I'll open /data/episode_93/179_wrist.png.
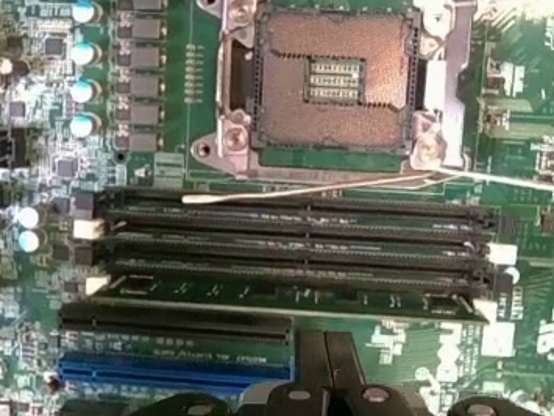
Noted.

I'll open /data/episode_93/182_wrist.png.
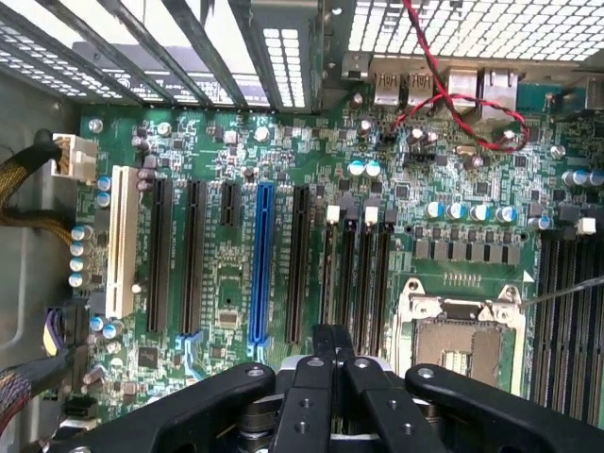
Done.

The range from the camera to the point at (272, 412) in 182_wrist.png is 0.101 m.
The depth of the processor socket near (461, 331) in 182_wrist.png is 0.214 m.
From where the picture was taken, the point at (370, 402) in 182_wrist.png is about 0.088 m away.
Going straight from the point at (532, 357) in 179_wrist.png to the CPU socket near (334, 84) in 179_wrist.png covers 0.129 m.
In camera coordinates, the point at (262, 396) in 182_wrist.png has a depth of 0.100 m.
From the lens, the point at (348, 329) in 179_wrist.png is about 0.240 m away.
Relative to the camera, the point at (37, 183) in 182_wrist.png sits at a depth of 0.203 m.
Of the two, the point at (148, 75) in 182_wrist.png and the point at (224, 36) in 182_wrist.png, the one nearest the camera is the point at (224, 36) in 182_wrist.png.
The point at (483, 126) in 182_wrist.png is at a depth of 0.201 m.
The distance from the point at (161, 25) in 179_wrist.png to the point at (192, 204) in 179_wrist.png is 0.067 m.
